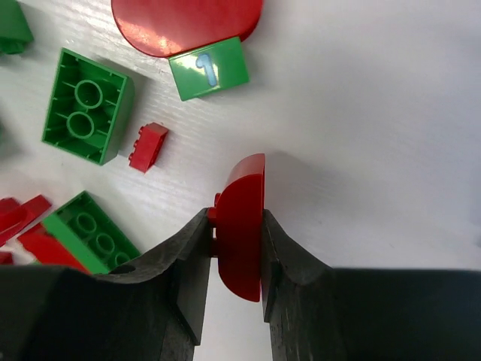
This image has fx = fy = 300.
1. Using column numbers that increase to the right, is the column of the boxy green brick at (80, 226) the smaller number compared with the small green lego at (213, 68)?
Yes.
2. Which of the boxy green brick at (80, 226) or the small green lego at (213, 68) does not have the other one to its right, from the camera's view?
The small green lego.
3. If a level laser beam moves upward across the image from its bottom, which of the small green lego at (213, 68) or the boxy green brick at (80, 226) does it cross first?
The boxy green brick.
